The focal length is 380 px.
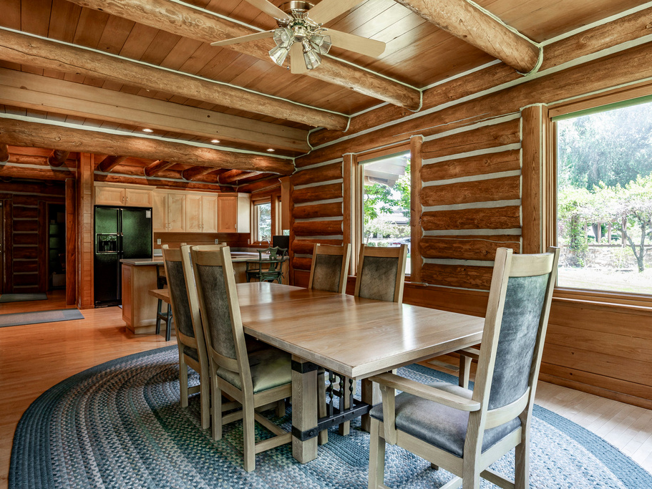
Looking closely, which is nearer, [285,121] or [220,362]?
[220,362]

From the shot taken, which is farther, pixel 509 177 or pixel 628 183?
pixel 509 177

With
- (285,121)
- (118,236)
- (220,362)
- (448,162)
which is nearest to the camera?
(220,362)

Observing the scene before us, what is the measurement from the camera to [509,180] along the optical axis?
11.0 ft

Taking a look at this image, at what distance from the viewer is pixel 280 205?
8.15 meters

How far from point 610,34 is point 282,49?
2387 millimetres

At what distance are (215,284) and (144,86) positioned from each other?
2562 millimetres

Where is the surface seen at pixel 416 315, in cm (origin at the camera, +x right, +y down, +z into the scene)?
(52, 41, 219)

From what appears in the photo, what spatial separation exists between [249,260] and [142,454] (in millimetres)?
3535

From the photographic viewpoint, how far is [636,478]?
1.85 metres

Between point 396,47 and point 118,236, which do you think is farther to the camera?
point 118,236

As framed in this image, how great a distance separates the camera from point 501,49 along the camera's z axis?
282 centimetres

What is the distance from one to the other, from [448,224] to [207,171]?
5596mm

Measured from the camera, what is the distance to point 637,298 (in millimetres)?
2721

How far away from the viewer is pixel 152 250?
7704 mm

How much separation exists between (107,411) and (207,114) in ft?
11.8

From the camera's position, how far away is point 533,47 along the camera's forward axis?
3034 mm

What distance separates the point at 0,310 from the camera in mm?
6735

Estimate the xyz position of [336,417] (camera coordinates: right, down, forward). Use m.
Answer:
(0.06, 0.98, 2.17)

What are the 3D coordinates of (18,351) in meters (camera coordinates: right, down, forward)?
(-3.29, 1.15, 4.21)

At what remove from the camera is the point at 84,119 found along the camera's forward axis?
4778mm

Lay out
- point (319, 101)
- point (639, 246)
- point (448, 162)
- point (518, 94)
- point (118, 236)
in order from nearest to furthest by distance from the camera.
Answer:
point (639, 246)
point (518, 94)
point (448, 162)
point (319, 101)
point (118, 236)

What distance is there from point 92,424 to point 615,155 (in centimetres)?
419
